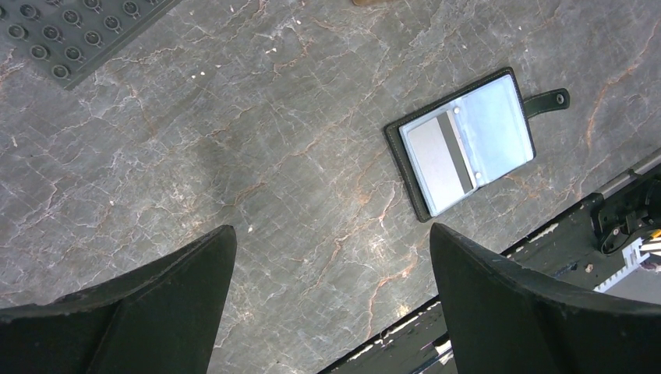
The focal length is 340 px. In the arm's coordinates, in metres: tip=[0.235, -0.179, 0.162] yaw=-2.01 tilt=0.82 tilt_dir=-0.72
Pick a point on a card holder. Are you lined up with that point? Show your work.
Card holder: at (467, 135)
Where the gripper would land if lowered straight down: (282, 193)
Gap right in the picture ≈ 0.184 m
Gap up in the picture ≈ 0.051 m
Picture right, in the arm's axes = (cos(yaw), sin(yaw)) = (cos(-2.01), sin(-2.01)) = (-0.425, -0.905)
Picture up, in the arm's axes = (-sin(yaw), cos(yaw)) = (0.905, -0.425)
Move = gap right × picture right + gap up × picture up = 0.184 × (-0.425, -0.905) + 0.051 × (0.905, -0.425) = (-0.032, -0.188) m
New position = tip + move = (0.235, -0.179) + (-0.032, -0.188) = (0.203, -0.367) m
Length of the move = √((-0.032)² + (-0.188)²) = 0.191 m
Lined up (within 0.02 m)? 0.191 ≥ 0.02, so no
